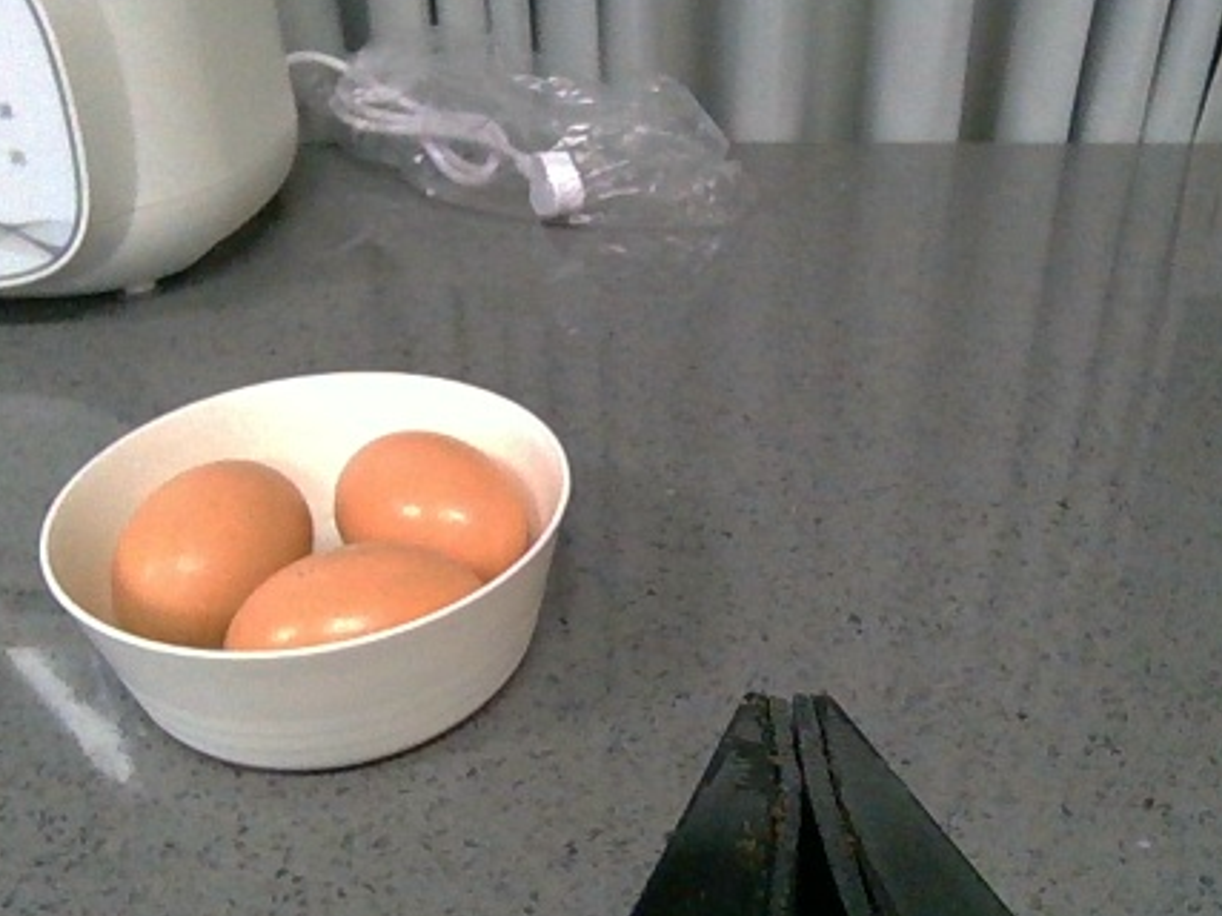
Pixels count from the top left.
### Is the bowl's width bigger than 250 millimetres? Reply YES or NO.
NO

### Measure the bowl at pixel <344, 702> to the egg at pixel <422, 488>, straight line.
Just about 65 millimetres.

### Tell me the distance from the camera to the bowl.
Looks like 228 millimetres.

